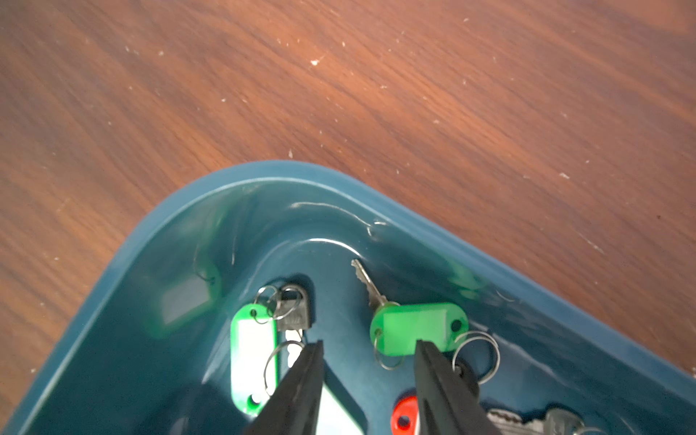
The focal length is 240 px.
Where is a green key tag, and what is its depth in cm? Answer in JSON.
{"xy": [431, 322], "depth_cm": 12.1}
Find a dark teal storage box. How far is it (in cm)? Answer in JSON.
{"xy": [156, 349], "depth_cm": 9.2}
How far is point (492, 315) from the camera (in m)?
0.118
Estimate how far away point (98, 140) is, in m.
0.142
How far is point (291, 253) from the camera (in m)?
0.128
